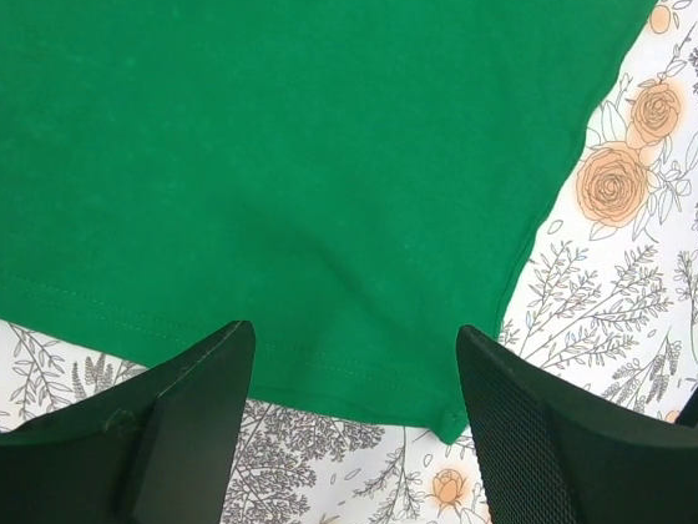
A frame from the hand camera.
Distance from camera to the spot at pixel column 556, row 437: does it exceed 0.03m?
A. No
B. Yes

B. Yes

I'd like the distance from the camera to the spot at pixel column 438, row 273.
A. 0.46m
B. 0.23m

B. 0.23m

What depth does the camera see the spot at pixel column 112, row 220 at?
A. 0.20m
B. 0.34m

A. 0.20m

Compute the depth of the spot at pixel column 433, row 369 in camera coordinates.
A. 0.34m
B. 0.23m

B. 0.23m

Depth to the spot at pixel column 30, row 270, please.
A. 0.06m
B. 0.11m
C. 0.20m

C. 0.20m

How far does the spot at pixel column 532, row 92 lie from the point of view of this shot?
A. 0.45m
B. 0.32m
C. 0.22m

C. 0.22m

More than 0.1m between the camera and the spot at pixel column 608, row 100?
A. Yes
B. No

A. Yes

